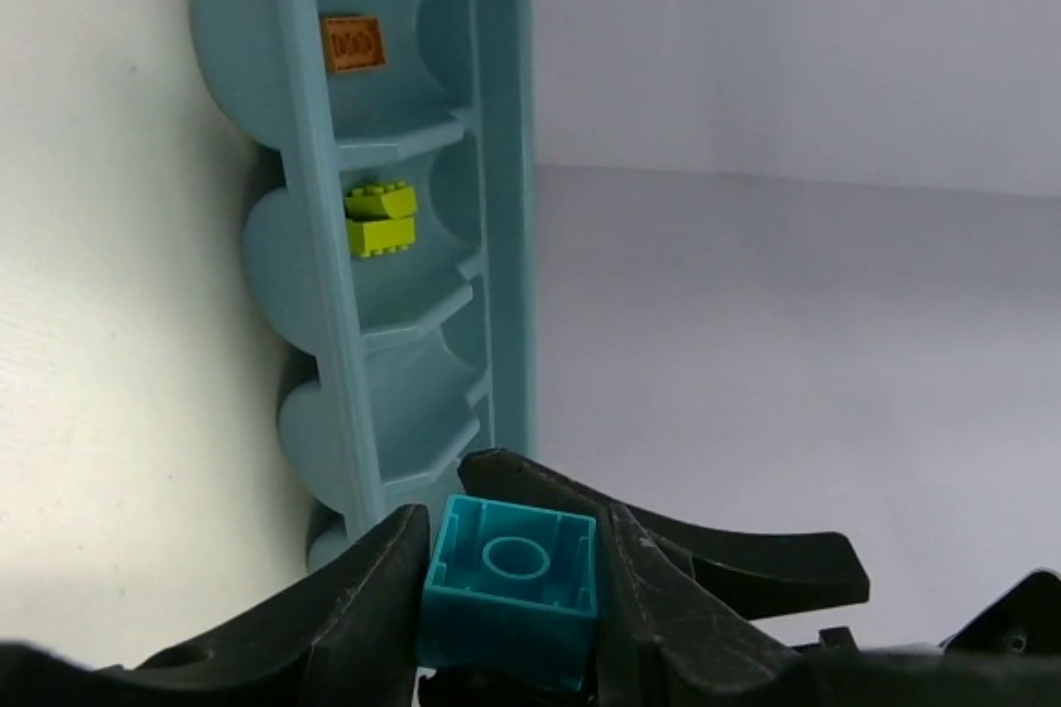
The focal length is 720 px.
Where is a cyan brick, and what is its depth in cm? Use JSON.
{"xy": [510, 591], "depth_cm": 12.7}
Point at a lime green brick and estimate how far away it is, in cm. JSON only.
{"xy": [381, 229], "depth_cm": 50.9}
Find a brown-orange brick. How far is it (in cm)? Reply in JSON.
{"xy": [353, 43], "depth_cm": 47.9}
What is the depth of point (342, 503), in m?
0.476
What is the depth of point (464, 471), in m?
0.178
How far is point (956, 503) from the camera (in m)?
0.697
